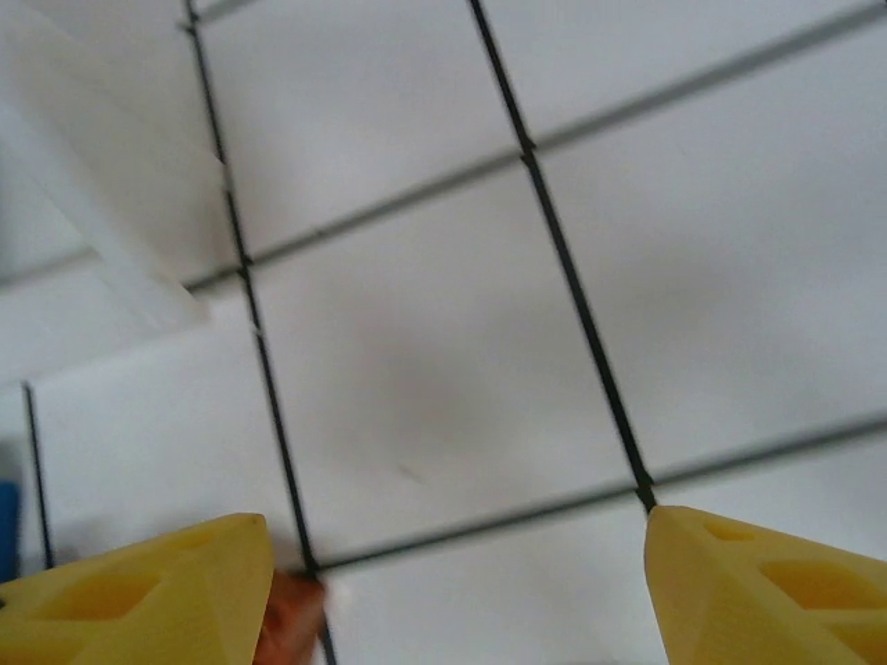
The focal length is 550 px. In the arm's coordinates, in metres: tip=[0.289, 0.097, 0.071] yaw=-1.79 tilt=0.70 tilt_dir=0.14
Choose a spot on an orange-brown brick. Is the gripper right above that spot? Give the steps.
Orange-brown brick: pixel (291, 617)
Where the gripper would land: (515, 502)
Error right in the picture ≈ -0.059 m
Error up in the picture ≈ -0.030 m
Picture right, in the arm's axes = (cos(yaw), sin(yaw)) = (cos(-1.79), sin(-1.79)) = (-0.217, -0.976)
Picture up, in the arm's axes = (-sin(yaw), cos(yaw)) = (0.976, -0.217)
Move = error right × picture right + error up × picture up = -0.059 × (-0.217, -0.976) + (-0.030) × (0.976, -0.217) = (-0.016, 0.064) m
Target = tip + move = (0.289, 0.097) + (-0.016, 0.064) = (0.273, 0.161) m
Distance to move = √((-0.016)² + 0.064²) = 0.066 m
Lined up (within 0.02 m)? 0.066 ≥ 0.02, so no
